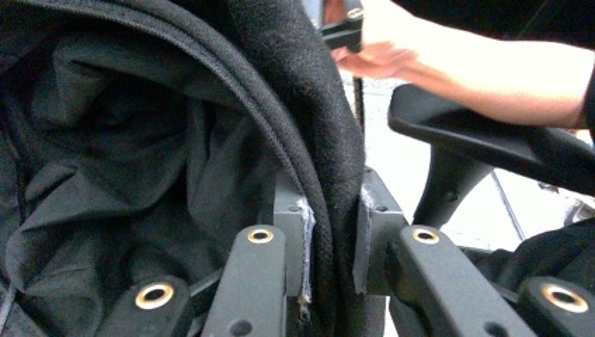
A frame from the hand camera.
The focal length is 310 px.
[request] How far back from the lens is the surface at 420,150?
[reply] 114 cm
[request] am i right that the surface at 505,188 is further from camera than the surface at 268,113
[reply] yes
[request] What distance is the surface at 301,83 from the camera at?
[reply] 8 cm
[request] Depth check: which is nearer the camera, the surface at 320,124 or the surface at 135,41?
[reply] the surface at 320,124
[request] Tell me the distance from the viewpoint to the surface at 170,30.
[reply] 8 cm
[request] Any idea how far the surface at 320,124 is from the surface at 505,188?
[reply] 145 cm
[request] How far does the surface at 170,30 sit from the surface at 301,83?
[reply] 4 cm
